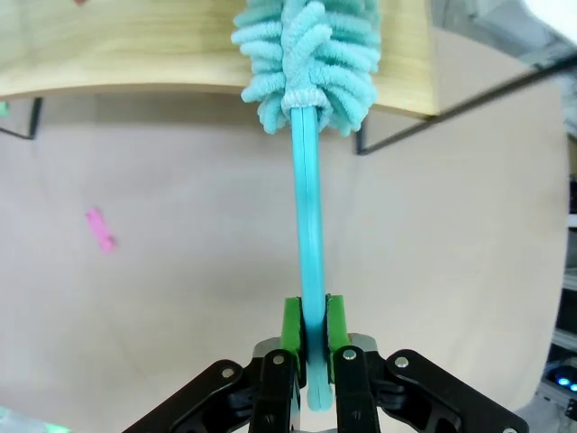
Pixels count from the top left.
What's the camera depth reading for the teal duster located at x=306, y=54? Answer in cm. Reply in plain English.
=> Maybe 11.9 cm.
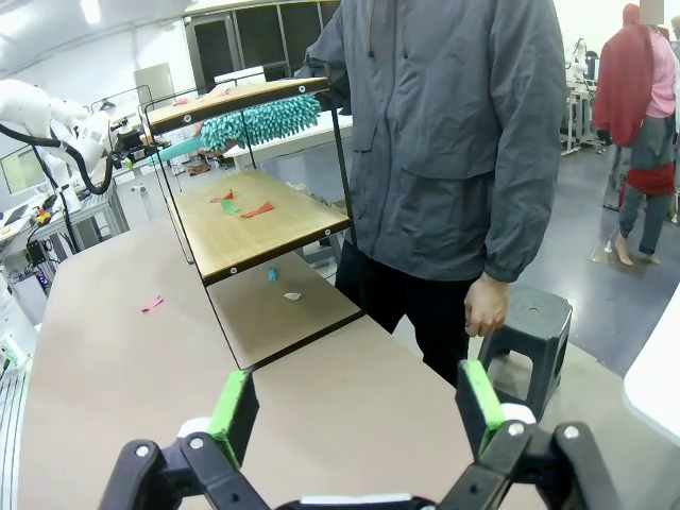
What's the camera depth reading for the shelf located at x=256, y=239? Answer in cm. Reply in plain English.
=> Maybe 48.2 cm.
